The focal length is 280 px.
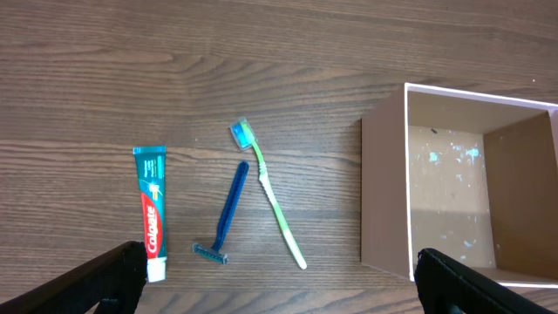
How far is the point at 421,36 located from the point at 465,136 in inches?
6.40

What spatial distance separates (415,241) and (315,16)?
13.09 inches

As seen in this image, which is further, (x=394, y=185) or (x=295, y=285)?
(x=295, y=285)

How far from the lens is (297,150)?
35.6 centimetres

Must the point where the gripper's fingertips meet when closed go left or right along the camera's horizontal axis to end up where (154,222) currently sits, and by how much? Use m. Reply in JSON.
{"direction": "left", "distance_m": 0.130}

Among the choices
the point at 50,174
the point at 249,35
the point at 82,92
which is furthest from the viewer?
the point at 249,35

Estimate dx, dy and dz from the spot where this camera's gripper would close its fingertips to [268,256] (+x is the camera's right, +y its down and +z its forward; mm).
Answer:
(-13, 79, 228)

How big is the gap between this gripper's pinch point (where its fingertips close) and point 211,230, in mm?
242

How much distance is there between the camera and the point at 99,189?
312mm

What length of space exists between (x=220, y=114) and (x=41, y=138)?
19.9cm

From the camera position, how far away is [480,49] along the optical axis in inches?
17.08

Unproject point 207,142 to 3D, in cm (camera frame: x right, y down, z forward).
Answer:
(-8.7, -1.8, 34.1)

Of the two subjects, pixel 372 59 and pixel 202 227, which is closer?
pixel 202 227

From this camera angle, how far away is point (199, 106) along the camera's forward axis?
1.145 feet

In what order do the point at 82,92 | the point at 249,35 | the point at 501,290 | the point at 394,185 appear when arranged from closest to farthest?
the point at 501,290 < the point at 394,185 < the point at 82,92 < the point at 249,35

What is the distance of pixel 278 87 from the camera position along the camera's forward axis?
37.0 cm

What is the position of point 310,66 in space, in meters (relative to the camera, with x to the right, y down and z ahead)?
(0.042, -0.124, 0.384)

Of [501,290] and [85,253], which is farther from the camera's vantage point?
[85,253]

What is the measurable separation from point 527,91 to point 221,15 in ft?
1.537

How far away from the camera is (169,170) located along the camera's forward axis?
32.7 centimetres

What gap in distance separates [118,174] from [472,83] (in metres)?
0.498

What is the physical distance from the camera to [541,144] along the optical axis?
0.316 metres

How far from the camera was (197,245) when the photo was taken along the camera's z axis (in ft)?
1.020

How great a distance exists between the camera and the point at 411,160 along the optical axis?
37.5 centimetres

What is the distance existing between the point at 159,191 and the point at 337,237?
21.2cm

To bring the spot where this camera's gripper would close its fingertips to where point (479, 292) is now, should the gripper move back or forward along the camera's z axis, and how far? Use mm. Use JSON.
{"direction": "back", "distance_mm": 30}

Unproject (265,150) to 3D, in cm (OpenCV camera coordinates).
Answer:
(-1.8, -0.9, 34.9)
